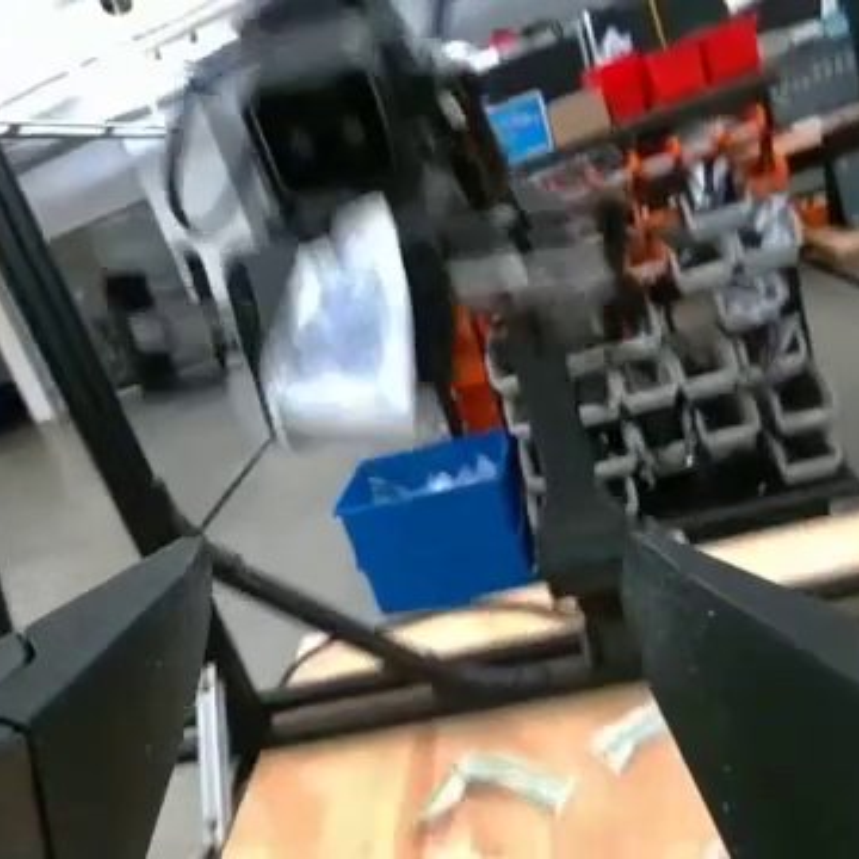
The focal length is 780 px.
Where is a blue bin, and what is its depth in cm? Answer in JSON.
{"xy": [440, 540], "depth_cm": 235.7}
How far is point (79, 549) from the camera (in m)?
4.140
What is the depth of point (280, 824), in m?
0.656
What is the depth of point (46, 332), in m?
0.636
